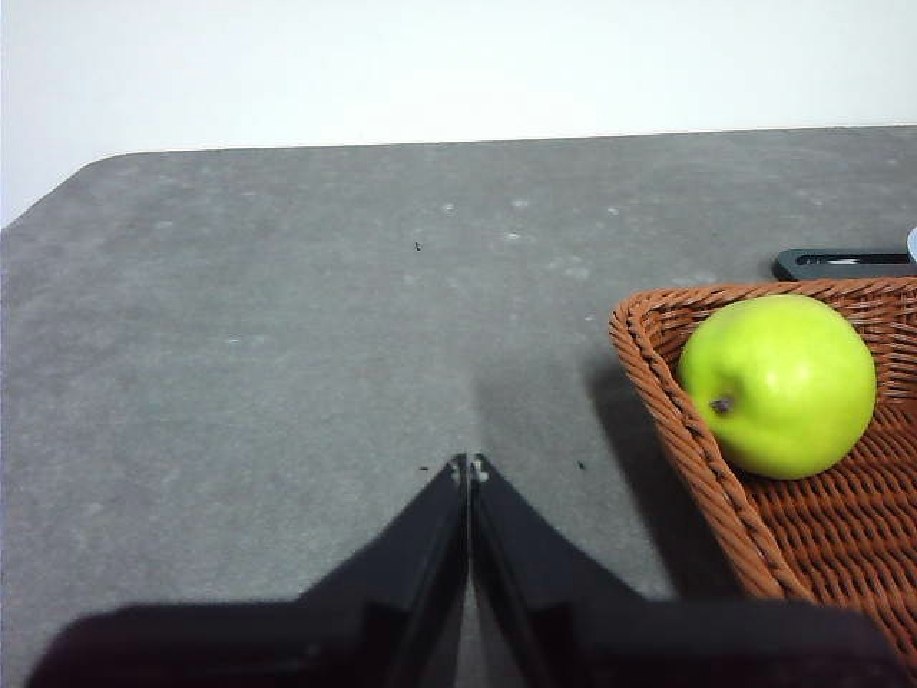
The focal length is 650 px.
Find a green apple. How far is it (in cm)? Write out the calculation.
Location: (777, 384)
Opposite edges: (730, 304), (838, 460)
Size in the image = sqrt((838 - 730)**2 + (460 - 304)**2) = 190 px
Physical size ~ 7.1 cm
Depth = focal length * physical size / size in the image = 650 * 7.1 / 190 = 24.3 cm
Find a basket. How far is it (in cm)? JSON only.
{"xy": [745, 502], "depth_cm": 20.4}
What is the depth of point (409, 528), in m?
0.10
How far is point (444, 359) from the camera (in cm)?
37.5
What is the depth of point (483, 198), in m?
0.59
